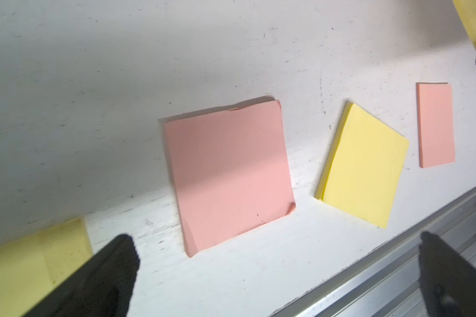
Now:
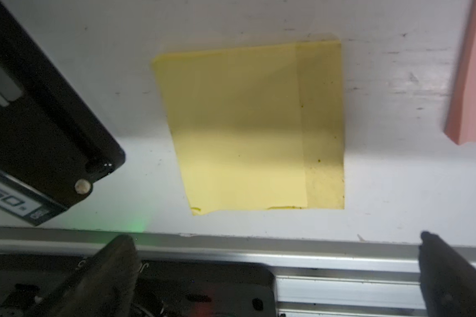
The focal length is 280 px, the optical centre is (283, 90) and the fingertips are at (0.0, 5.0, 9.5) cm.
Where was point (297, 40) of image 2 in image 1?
[40, 229]
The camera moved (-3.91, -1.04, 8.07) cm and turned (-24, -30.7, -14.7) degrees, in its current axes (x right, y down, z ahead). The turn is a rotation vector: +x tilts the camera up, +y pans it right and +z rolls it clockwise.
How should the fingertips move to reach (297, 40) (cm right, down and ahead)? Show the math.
In image 1: (40, 229)
Lens distortion: small
Corrected for the turn = (40, 229) rotated by (24, 30.7, 14.7) degrees = (234, 55)
Shift in x = 234 - 297 = -63 px
Pixels from centre = 234 - 283 = -49 px
Depth = (focal length * move right - pixels from centre * move ahead) / shift = (280 * (-3.91) - (-49) * 8.07) / (-63) = (-1094.8 - (-395.43)) / (-63) = -699.37 / (-63) = 11.1 cm
Right of the camera ~ 0.5 cm
Down from the camera ~ -1.8 cm
From the fingertips = (right, down, depth) - fingertips = (0.5, -1.8, 11.1) - (0.0, 5.0, 9.5) = (0.5, -6.8, 1.6) cm
Between the fingers? no
